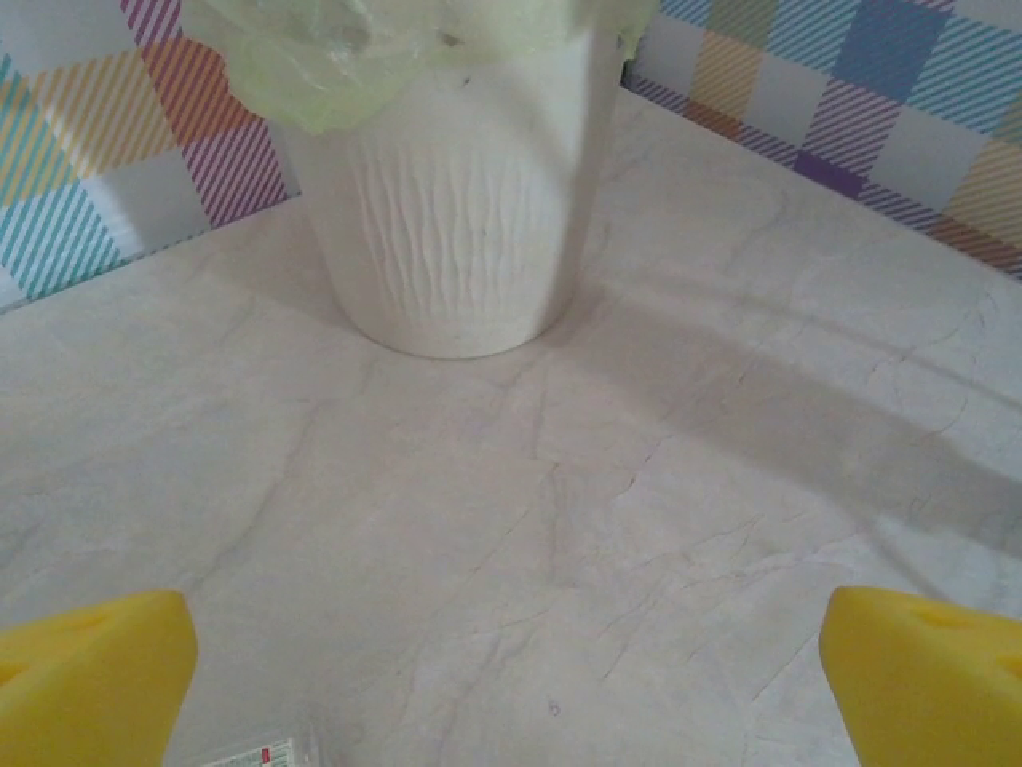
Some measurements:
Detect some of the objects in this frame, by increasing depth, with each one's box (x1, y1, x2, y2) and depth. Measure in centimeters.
- green plastic bag: [182, 0, 656, 134]; 30.2 cm
- white trash bin: [286, 24, 624, 358]; 39.7 cm

